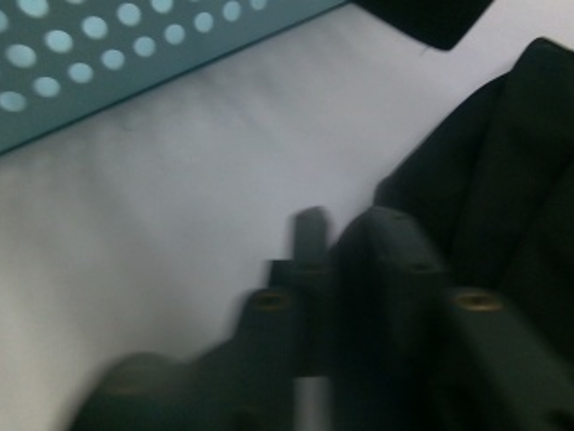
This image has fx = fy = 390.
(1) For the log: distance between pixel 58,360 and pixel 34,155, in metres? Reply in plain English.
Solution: ~0.101 m
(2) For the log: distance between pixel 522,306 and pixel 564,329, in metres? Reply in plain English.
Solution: ~0.010 m
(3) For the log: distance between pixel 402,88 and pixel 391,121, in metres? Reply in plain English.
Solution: ~0.022 m
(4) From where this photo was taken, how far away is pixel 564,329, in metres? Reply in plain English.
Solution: 0.089 m, roughly.
